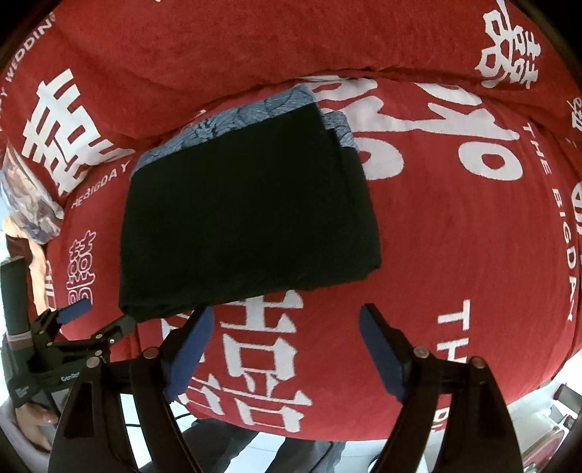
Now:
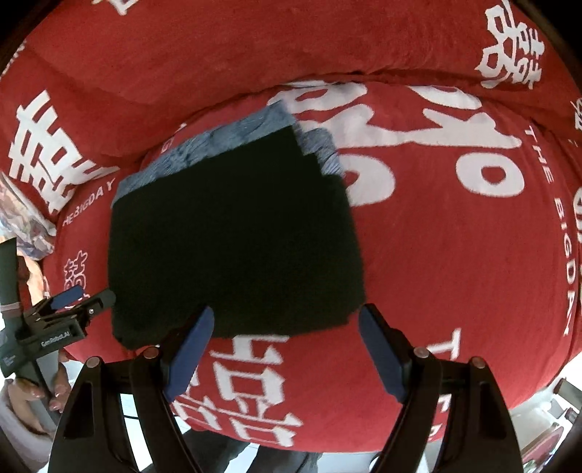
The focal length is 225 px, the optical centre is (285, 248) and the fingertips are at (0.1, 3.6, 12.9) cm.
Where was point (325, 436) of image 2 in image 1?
[335, 419]
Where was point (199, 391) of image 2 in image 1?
[205, 368]
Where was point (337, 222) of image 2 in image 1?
[353, 191]
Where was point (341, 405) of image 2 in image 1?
[352, 381]
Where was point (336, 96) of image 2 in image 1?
[349, 89]
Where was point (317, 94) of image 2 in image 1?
[331, 87]
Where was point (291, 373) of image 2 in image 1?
[304, 344]
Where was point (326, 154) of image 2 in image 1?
[343, 131]
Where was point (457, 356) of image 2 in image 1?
[467, 327]
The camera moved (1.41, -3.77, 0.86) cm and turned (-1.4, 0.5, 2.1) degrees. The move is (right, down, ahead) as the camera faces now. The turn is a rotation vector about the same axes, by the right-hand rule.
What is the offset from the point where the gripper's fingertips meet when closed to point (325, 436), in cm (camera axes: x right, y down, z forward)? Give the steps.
Match in image 1: (335, 419)
Lens distortion: too large to triangulate
Estimated depth: about 19.6 cm
Right of the camera: about 4.8 cm
Down from the camera: about 22.6 cm
Offset = (right, down, depth) - fingertips = (4.8, 22.6, 19.6) - (0.1, 3.6, 12.9) = (4.7, 19.0, 6.7) cm
Between the fingers? no
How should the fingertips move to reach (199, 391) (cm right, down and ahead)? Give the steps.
Match in image 1: (205, 368)
Lens distortion: too large to triangulate
Estimated depth: about 23.5 cm
Right of the camera: about -11.2 cm
Down from the camera: about 18.7 cm
Offset = (right, down, depth) - fingertips = (-11.2, 18.7, 23.5) - (0.1, 3.6, 12.9) = (-11.3, 15.1, 10.6) cm
Between the fingers? no
